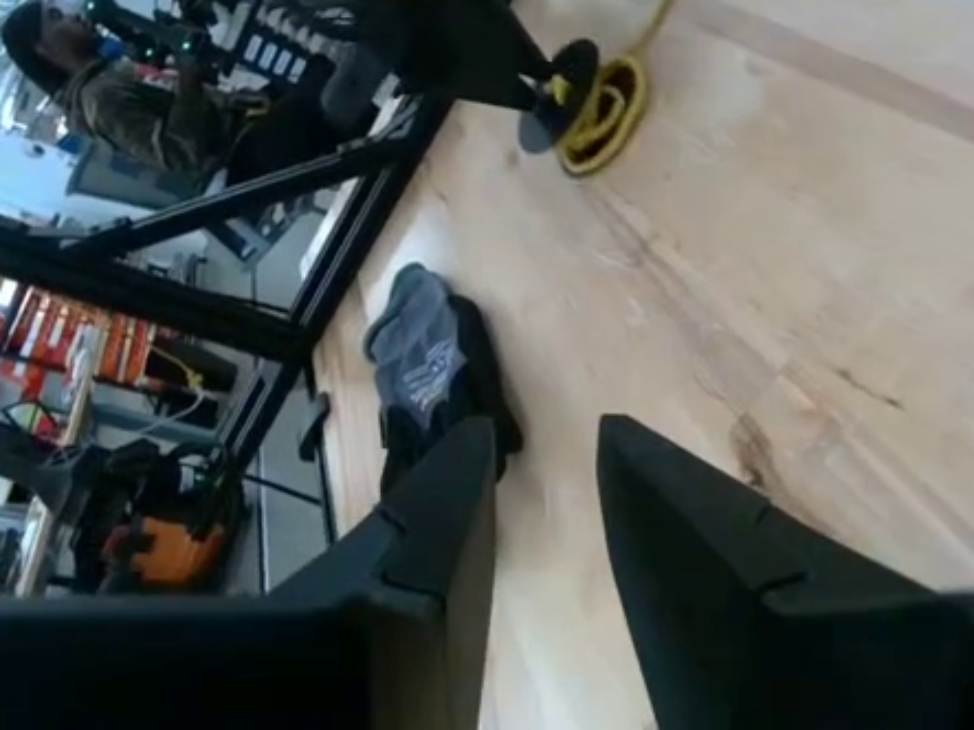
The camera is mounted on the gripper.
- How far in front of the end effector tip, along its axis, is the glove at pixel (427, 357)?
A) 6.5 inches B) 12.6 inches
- B
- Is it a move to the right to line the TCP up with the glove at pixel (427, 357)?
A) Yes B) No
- B
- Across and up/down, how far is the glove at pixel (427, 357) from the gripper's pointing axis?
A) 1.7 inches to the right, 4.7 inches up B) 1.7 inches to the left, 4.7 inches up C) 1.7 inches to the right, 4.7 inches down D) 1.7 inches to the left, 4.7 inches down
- D
